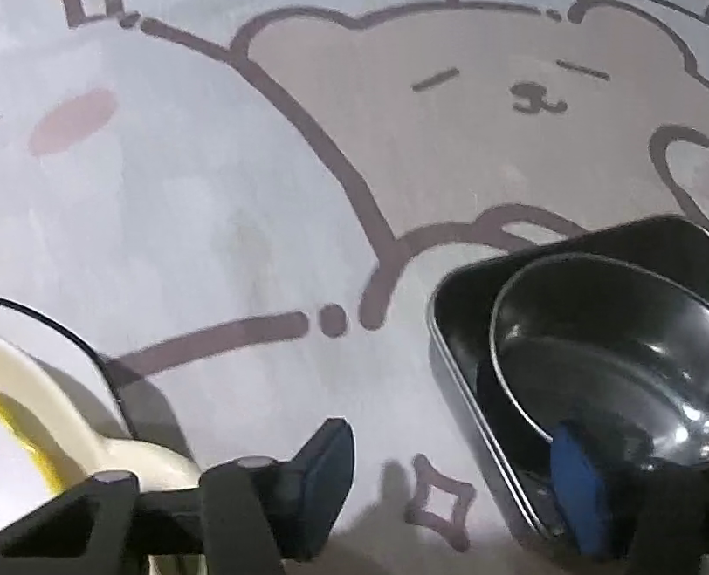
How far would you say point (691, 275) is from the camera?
22.2 cm

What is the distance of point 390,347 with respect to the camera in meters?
0.26

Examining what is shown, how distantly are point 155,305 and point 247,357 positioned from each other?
0.144 feet

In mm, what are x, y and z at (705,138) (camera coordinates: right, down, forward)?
(220, -96, 365)

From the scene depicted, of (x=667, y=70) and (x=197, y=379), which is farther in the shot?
(x=667, y=70)

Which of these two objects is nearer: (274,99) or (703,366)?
(703,366)

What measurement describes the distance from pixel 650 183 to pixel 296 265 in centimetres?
20.3

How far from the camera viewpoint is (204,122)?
31.4 centimetres

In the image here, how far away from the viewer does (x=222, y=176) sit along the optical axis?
29.5 cm

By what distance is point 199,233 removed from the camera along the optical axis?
276 mm

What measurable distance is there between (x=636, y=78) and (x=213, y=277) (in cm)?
30.5

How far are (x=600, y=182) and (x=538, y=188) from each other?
3.9 centimetres

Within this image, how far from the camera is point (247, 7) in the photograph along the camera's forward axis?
0.37 metres

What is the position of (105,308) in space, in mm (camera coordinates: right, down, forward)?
(-101, 8, 250)

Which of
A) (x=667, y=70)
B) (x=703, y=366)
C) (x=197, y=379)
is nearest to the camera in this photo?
(x=703, y=366)

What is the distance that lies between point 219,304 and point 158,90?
13.6 cm

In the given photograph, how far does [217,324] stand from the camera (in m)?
0.25

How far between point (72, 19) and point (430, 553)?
1.154ft

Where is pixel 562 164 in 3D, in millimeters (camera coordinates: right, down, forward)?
(109, -66, 330)

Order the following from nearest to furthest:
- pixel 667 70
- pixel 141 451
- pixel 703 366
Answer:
pixel 141 451 → pixel 703 366 → pixel 667 70

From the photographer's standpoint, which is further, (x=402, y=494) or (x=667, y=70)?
(x=667, y=70)

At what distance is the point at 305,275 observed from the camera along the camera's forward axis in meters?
0.27

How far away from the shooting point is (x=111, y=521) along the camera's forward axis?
0.287 feet
